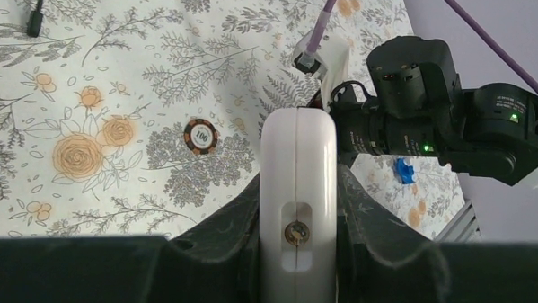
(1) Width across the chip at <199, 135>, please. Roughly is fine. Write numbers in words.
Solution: thirty-nine millimetres
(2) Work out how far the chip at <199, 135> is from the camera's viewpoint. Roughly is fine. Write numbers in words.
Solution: four hundred twenty-four millimetres
